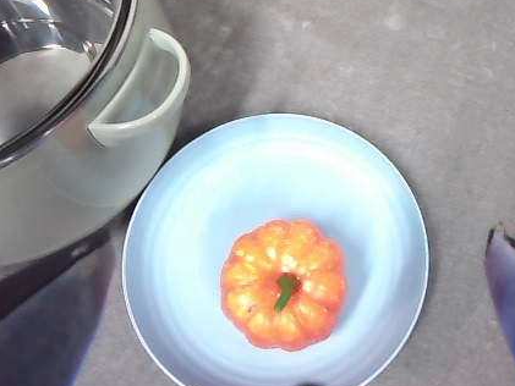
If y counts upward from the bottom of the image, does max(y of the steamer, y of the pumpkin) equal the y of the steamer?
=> yes
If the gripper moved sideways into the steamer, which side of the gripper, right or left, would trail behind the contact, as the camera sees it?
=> right
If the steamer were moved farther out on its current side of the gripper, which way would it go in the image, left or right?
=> left
